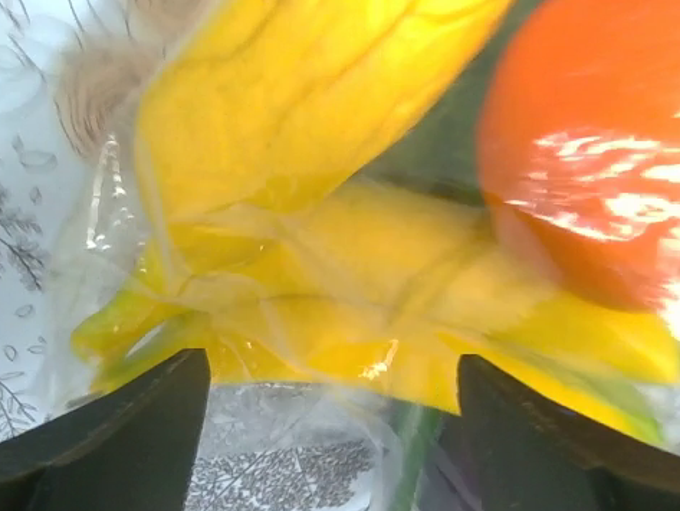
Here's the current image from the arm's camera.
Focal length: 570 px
To be in line with the food at x=641, y=146, the fingertips should slide 7 cm to the right.
The axial distance from the jaws to the food at x=641, y=146 is 3 cm.
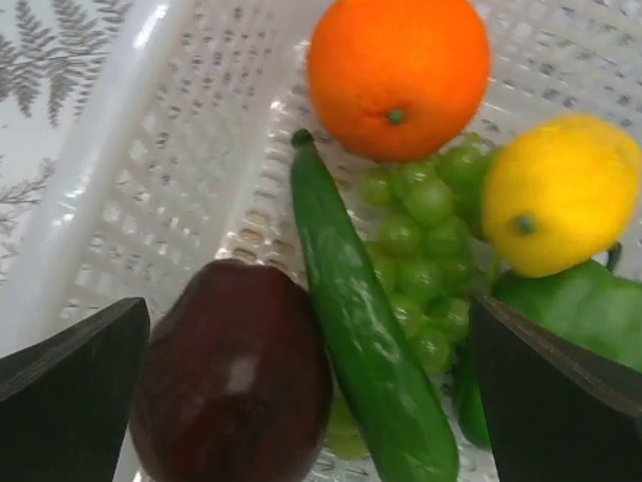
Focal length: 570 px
To be in line with the orange, the fingertips should slide 3 cm to the right.
The axial distance from the jaws to the orange is 11 cm.
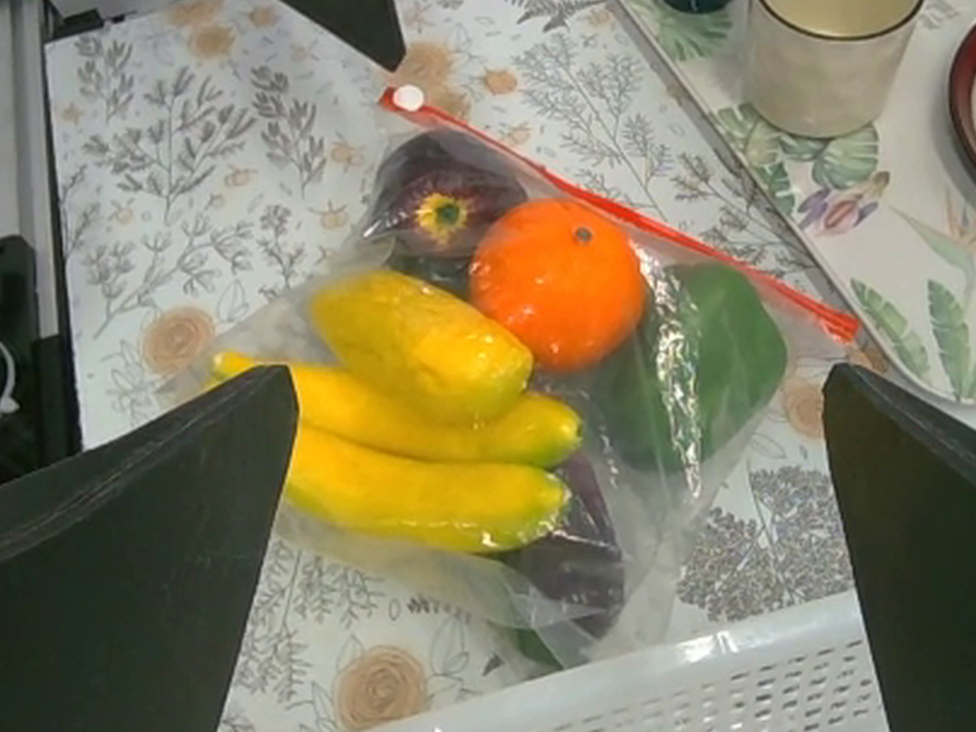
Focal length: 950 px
To be in line with the basket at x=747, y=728, the fingertips should slide 7 cm to the right.
The axial distance from the jaws to the bag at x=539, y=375 is 13 cm.
